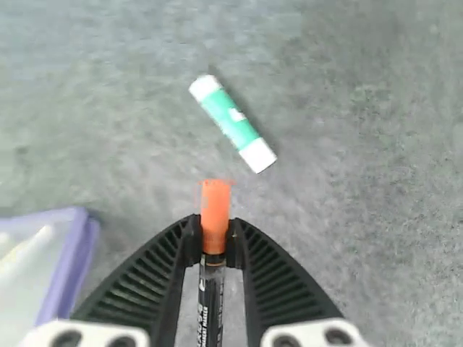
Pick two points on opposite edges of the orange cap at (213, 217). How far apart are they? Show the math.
Real size ≈ 1.1 cm
Edges: (200, 217), (228, 217)
Apparent size = 228 − 200 = 28 px
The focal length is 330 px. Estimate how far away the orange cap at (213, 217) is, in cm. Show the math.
Depth = focal length × real size / apparent size = 330 × 1.1 / 28 = 13.0 cm
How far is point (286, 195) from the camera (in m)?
0.264
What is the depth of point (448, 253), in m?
0.258
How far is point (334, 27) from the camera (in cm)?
25.0
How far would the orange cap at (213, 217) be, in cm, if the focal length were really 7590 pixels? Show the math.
Depth = focal length × real size / apparent size = 7590 × 1.1 / 28 = 298.2 cm
